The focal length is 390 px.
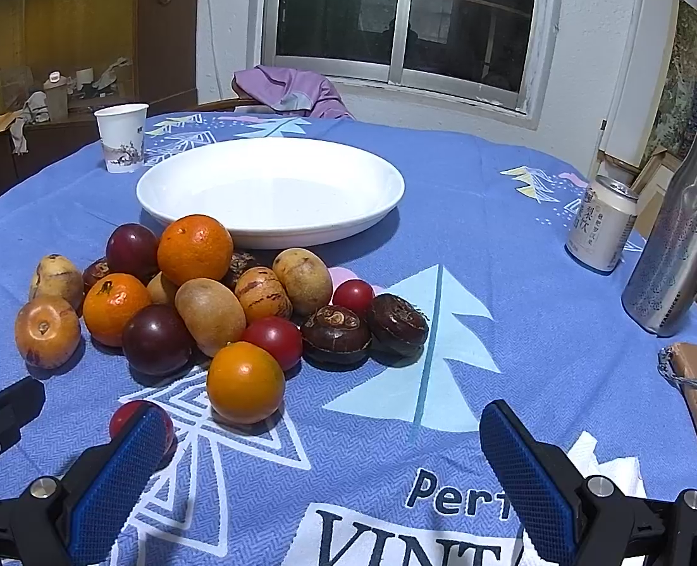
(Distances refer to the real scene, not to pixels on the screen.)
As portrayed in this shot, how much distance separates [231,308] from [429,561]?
156 mm

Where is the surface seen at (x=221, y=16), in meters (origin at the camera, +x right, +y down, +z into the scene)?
(-0.489, -1.073, 1.232)

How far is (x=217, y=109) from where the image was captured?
116.1 cm

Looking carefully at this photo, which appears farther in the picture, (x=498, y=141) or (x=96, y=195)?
(x=498, y=141)

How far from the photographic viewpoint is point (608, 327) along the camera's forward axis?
0.918 feet

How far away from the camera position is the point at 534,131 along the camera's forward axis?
1333 millimetres

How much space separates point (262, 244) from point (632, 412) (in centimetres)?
29.0

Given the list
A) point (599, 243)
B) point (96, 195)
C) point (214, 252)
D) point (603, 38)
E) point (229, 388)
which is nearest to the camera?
point (229, 388)

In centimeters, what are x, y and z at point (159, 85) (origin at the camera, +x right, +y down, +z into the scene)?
(-67.2, -72.3, 115.9)

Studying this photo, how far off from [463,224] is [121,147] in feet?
1.382

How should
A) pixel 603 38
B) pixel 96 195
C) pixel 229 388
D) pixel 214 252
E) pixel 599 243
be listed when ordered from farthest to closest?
pixel 603 38, pixel 96 195, pixel 599 243, pixel 214 252, pixel 229 388

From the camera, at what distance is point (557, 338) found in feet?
0.857

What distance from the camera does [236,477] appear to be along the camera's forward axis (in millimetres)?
157

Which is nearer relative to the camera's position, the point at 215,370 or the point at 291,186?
the point at 215,370

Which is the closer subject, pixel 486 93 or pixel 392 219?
pixel 392 219

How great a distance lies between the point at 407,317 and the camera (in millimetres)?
221

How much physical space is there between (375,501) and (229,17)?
1655 millimetres

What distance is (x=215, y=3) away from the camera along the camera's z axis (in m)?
1.197

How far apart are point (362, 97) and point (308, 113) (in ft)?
1.215

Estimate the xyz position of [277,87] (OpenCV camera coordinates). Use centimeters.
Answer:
(-22.3, -64.3, 115.0)

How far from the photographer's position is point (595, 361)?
0.243 m

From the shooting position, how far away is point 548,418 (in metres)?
0.199

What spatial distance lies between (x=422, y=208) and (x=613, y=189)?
21.0 centimetres
